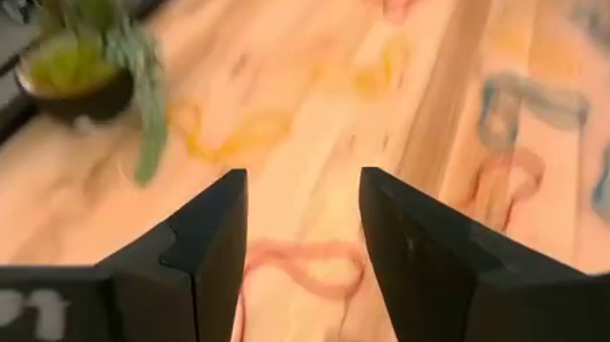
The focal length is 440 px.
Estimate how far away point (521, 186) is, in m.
0.318
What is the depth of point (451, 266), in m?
0.065
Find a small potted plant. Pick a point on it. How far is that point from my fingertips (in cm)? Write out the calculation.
Where the fingertips would meet: at (307, 188), depth: about 11.0 cm
Small potted plant: at (91, 68), depth: about 34.7 cm
Forward = object depth - fingertip depth = 34.7 - 11.0 = 23.7 cm
Right of the fingertips: about -15.1 cm
Down from the fingertips: about -5.4 cm
Straight-line distance = sqrt(forward^2 + right^2 + down^2) = sqrt(23.7^2 + (-15.1)^2 + (-5.4)^2) = 28.6 cm
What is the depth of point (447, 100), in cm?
38.4
